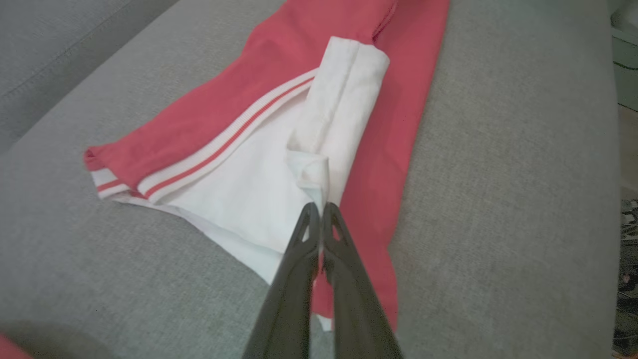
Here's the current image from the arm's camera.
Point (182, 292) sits 13.3 cm from the camera.
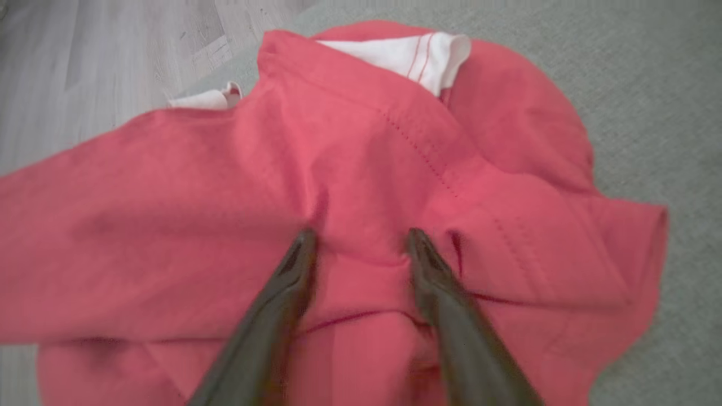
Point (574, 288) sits 6.9 cm from the camera.
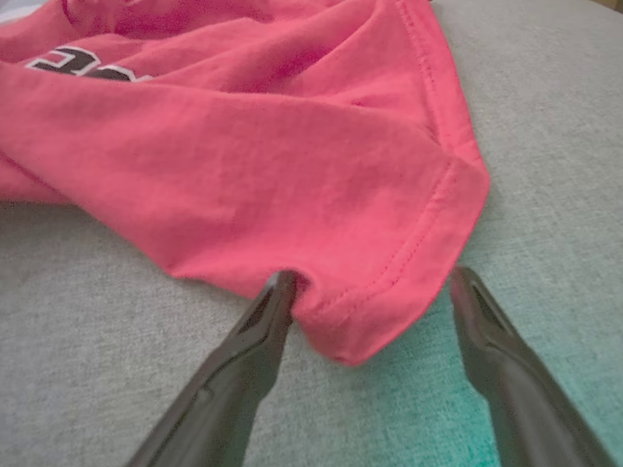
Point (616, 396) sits 9.6 cm from the camera.
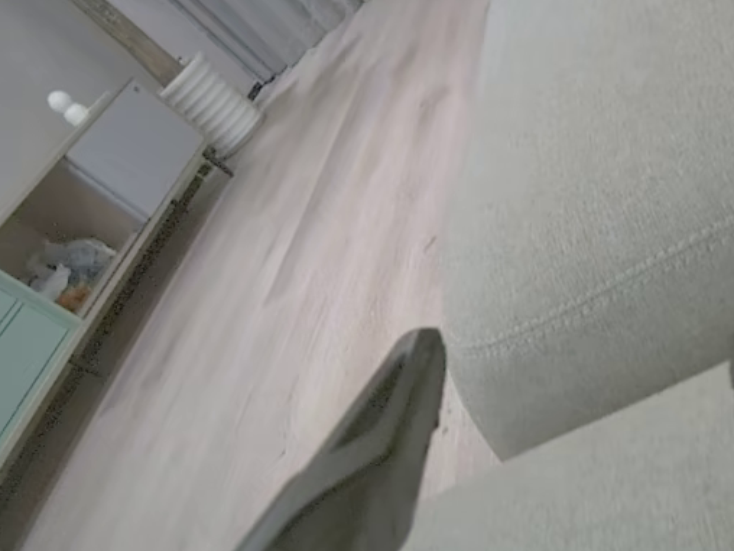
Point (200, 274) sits 244.4 cm from the camera.
